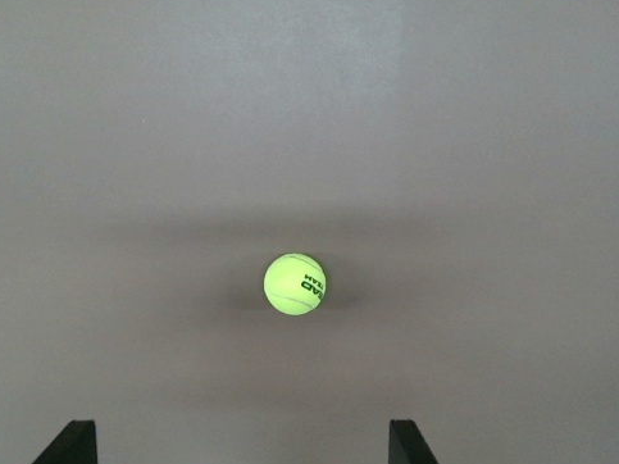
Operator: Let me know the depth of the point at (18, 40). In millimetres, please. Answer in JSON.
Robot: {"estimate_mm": 462}
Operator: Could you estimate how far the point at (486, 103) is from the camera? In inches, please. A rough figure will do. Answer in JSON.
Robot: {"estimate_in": 19}
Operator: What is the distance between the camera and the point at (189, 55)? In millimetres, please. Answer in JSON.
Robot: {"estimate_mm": 470}
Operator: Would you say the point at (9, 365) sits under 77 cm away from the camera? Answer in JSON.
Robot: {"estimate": true}
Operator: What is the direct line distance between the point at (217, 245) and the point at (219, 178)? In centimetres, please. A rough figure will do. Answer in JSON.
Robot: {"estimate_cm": 7}
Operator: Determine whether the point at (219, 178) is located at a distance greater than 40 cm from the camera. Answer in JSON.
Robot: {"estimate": true}
